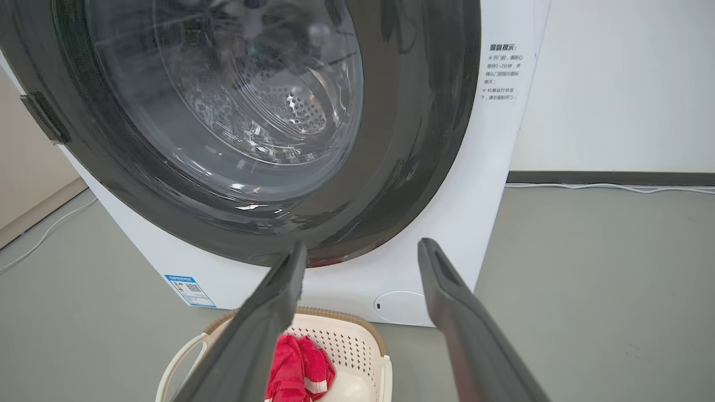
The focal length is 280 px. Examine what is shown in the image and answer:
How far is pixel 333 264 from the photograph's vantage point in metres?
0.421

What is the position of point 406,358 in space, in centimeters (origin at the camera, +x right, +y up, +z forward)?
(9.1, -25.6, 51.5)

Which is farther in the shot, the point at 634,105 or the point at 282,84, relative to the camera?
the point at 634,105

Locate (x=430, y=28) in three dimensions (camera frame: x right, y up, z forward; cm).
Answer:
(5.8, 15.7, 21.8)

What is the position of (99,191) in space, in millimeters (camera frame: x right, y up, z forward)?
(-427, 52, 437)

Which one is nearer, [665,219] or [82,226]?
[665,219]

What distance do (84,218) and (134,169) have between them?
3.294 feet

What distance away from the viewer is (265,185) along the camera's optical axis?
1.264 ft

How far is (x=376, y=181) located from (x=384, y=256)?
0.157 m

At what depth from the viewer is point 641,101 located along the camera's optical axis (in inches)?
27.21

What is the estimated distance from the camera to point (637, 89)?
0.675 meters

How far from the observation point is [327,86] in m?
0.324

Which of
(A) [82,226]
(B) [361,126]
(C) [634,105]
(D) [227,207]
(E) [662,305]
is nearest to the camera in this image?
(B) [361,126]

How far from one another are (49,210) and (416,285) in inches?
59.71

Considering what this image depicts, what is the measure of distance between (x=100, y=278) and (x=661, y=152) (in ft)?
5.465

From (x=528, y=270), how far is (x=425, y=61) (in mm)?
583

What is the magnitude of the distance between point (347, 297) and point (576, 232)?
0.635 m

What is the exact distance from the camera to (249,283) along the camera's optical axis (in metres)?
0.525

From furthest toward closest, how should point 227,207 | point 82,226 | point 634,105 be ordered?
point 82,226, point 634,105, point 227,207

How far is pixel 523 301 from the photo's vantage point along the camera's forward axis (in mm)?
579

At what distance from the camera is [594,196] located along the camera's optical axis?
0.811 metres

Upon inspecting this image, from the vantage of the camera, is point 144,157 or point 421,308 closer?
point 144,157

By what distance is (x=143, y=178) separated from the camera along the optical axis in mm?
381
